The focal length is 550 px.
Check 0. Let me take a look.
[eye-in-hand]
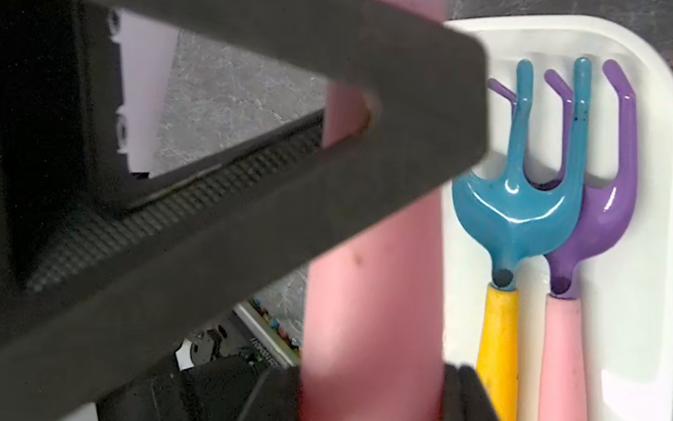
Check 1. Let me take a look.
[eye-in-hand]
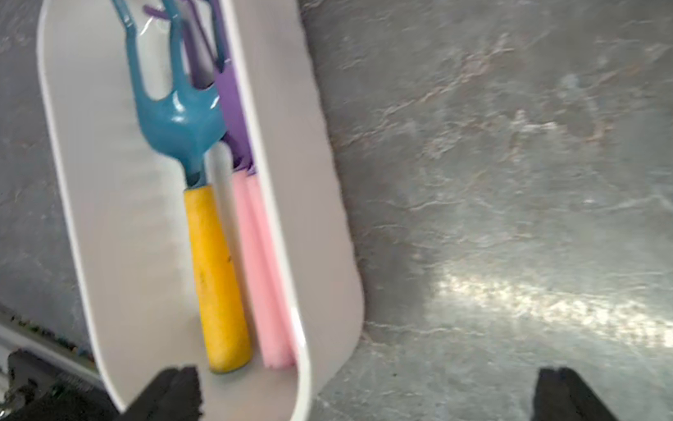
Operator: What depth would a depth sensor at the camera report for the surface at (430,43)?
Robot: 24.9 centimeters
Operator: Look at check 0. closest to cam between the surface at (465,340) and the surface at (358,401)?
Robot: the surface at (358,401)
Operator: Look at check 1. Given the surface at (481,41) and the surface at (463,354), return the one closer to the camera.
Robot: the surface at (481,41)
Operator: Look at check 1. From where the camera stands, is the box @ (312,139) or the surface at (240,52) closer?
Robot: the surface at (240,52)
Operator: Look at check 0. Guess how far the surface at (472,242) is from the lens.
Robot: 33.4 centimeters
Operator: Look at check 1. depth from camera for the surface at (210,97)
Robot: 31.3 centimeters
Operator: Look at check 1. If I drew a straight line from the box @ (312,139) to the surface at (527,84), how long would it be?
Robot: 10.5 centimeters
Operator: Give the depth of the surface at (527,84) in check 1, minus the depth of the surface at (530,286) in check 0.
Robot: -8.1 centimeters
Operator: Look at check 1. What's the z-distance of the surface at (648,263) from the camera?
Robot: 22.0 centimeters
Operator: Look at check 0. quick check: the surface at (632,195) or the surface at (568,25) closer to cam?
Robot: the surface at (568,25)
